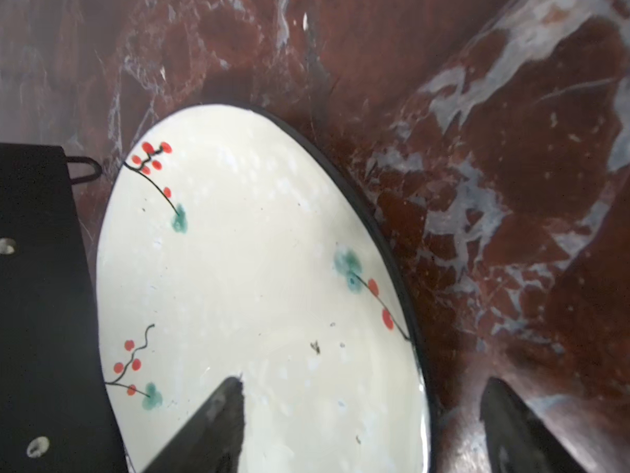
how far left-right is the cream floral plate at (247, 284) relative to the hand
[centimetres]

5.1 centimetres to the left

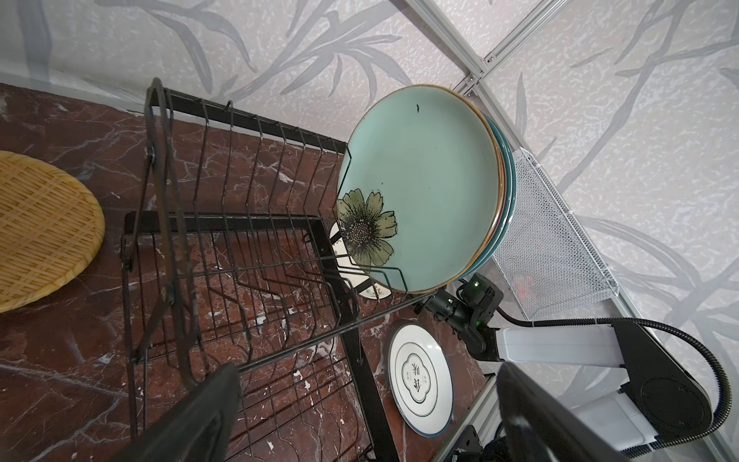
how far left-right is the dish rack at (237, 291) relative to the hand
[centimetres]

20.2 centimetres to the left

